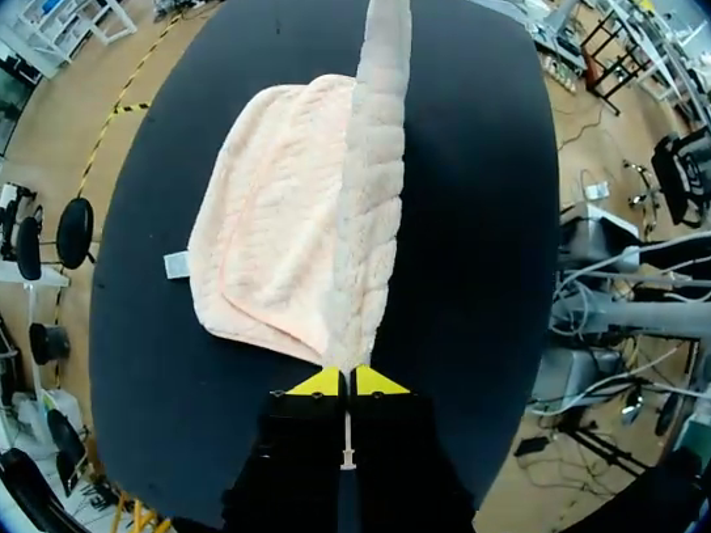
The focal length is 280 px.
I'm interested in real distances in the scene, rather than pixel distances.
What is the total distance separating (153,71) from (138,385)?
1830 millimetres

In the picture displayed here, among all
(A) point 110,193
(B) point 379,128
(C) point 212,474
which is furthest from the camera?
(A) point 110,193

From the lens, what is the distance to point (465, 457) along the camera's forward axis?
0.290 metres

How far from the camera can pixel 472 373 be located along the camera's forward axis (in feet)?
0.981

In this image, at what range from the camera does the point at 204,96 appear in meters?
0.321

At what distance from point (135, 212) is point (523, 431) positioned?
1.441 metres

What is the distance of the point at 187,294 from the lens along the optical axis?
0.300 metres

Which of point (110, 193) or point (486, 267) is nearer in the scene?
point (486, 267)

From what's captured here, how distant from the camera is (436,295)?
30.5cm

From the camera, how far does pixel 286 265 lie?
0.298 metres

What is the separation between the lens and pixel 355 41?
0.331 m

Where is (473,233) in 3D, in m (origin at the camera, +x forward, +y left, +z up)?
(0.311, -0.142, 0.038)

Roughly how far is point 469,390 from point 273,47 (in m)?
0.572

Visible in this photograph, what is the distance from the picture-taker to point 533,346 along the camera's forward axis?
0.990 ft

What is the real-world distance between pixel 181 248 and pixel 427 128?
0.352m

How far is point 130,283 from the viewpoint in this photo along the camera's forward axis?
29.6 cm

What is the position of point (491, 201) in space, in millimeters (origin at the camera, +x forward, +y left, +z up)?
(315, -173, 81)

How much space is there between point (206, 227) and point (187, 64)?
0.333 metres

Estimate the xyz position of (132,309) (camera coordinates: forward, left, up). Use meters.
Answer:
(0.293, 0.309, -0.063)

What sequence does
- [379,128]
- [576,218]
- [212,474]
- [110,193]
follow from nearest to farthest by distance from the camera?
[379,128]
[212,474]
[576,218]
[110,193]

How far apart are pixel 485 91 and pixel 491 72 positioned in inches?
2.17

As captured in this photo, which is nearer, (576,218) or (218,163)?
(218,163)
